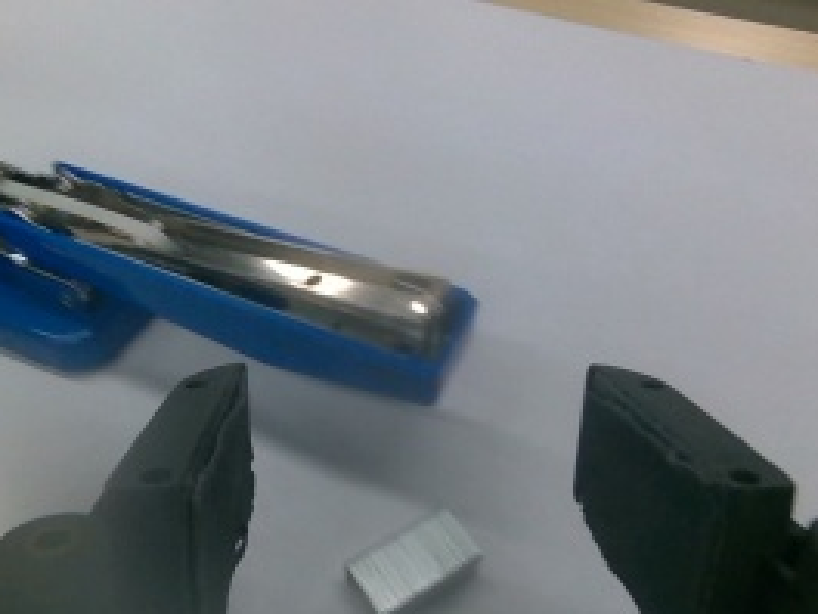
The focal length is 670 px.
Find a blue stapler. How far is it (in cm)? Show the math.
Position in the image: (38, 258)
Opposite edges: (41, 364), (104, 179)
Apparent size = sqrt((104 - 41)**2 + (364 - 179)**2) = 195 px
Actual size ~ 4.8 cm
Distance from the camera = focal length * actual size / apparent size = 670 * 4.8 / 195 = 16.5 cm
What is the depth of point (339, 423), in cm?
15.8
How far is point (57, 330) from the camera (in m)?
0.161
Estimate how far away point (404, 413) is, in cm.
16.1
